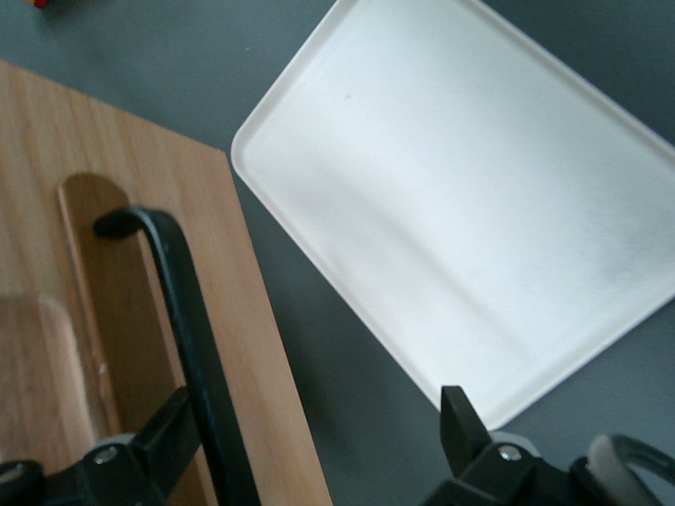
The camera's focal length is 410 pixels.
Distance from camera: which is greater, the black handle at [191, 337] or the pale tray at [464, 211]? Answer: The pale tray
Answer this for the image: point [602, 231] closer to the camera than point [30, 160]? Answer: No
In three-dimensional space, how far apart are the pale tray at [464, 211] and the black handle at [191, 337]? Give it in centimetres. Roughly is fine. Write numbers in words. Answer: Twenty-eight centimetres
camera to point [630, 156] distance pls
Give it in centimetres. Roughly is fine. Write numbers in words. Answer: Thirty-one centimetres
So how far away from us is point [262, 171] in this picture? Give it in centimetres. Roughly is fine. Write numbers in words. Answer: Forty-three centimetres
